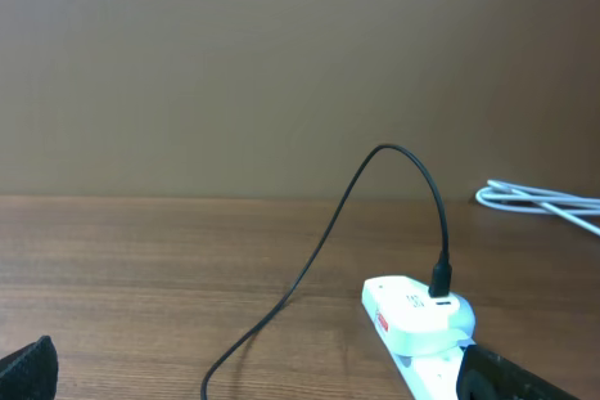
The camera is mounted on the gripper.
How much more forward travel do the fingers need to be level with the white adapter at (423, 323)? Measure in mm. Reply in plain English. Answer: Ignoring sideways offset, the white adapter at (423, 323) is ahead of the fingertips along the gripper's axis by 168 millimeters.
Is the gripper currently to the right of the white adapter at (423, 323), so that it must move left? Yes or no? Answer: no
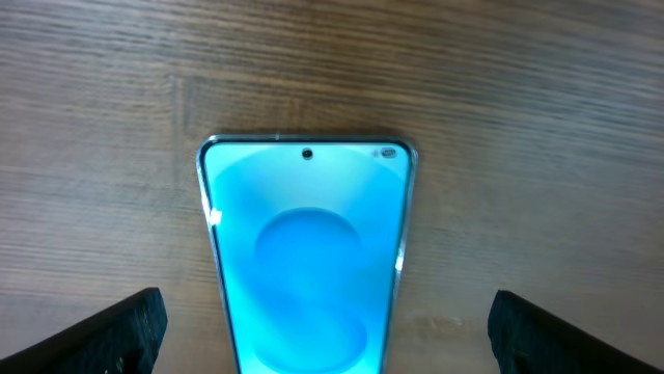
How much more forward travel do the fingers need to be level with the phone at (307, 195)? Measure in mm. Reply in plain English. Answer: Ignoring sideways offset, the phone is ahead of the fingertips along the gripper's axis by 36 millimeters.
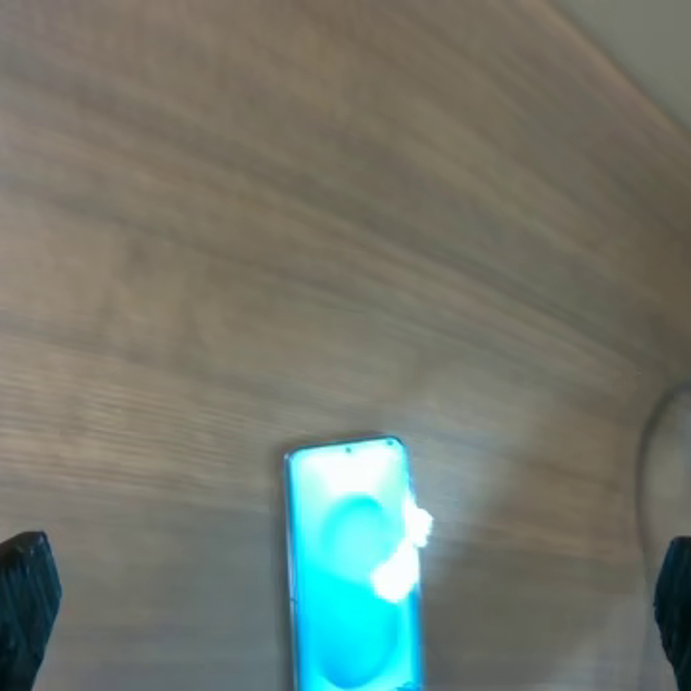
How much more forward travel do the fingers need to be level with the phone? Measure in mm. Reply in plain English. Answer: Ignoring sideways offset, the phone is ahead of the fingertips along the gripper's axis by 167 millimeters.
